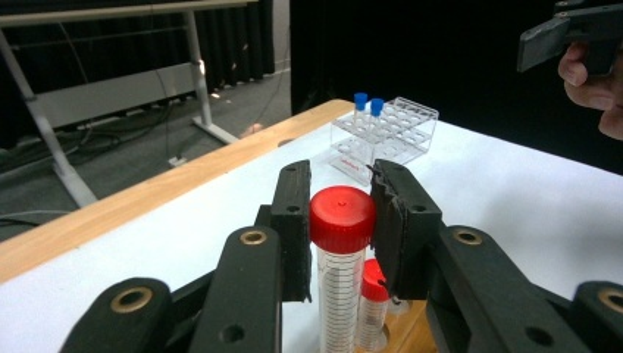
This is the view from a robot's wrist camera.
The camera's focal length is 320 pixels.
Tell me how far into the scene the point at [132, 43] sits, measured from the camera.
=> It's about 179.1 cm away.
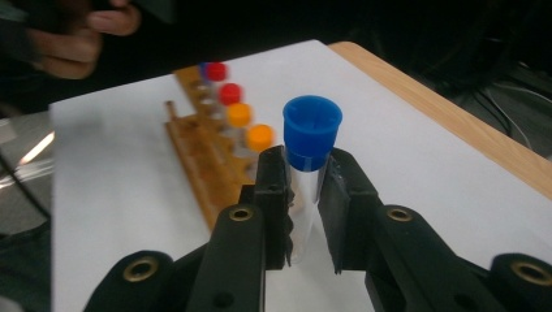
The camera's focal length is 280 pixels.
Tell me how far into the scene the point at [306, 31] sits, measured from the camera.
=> It's about 145.7 cm away.
